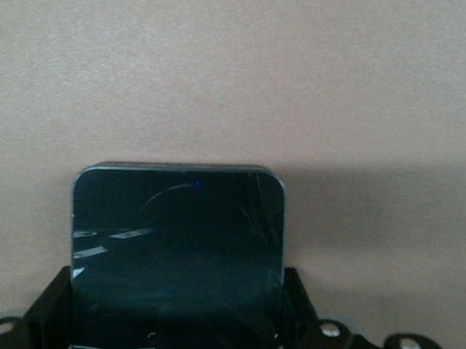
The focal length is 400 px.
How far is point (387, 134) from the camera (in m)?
0.15
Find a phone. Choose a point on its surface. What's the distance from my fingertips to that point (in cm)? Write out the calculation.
Where the fingertips would meet: at (182, 283), depth ~ 16.4 cm
Phone: at (177, 244), depth ~ 13.6 cm
Forward = object depth - fingertip depth = 13.6 - 16.4 = -2.8 cm
Right of the fingertips ~ 0.0 cm
Down from the fingertips ~ -2.4 cm
Total distance = sqrt(forward**2 + right**2 + down**2) = sqrt((-2.8)**2 + 0.0**2 + (-2.4)**2) = 3.7 cm
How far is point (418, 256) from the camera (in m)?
0.15
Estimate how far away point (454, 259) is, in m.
0.15
